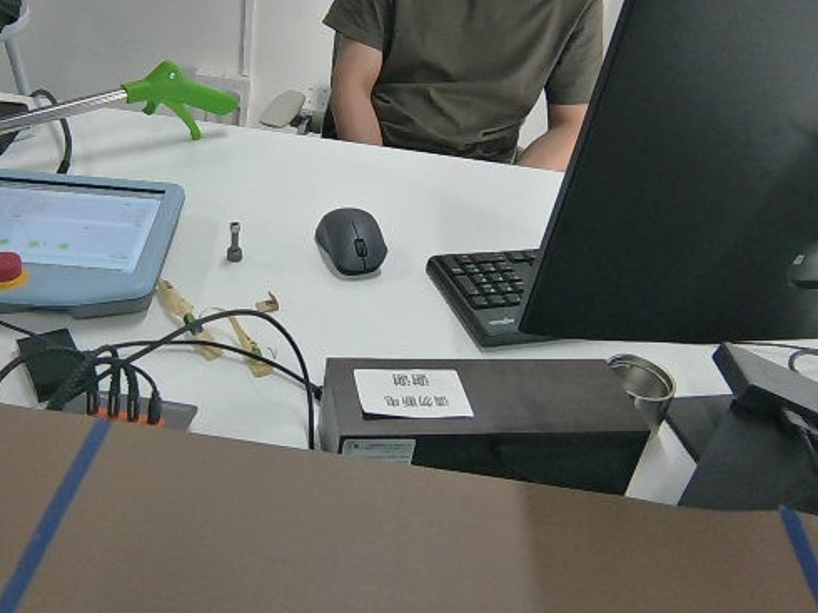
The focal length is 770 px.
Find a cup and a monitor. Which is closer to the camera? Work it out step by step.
Cup: at (651, 388), depth ~ 64.2 cm
Monitor: at (715, 207), depth ~ 47.4 cm
Depths: 47.4 < 64.2
Answer: monitor
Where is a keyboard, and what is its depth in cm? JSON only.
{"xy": [484, 284], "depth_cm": 78.6}
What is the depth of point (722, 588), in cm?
40.0
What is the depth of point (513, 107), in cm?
142.4
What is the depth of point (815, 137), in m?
0.454
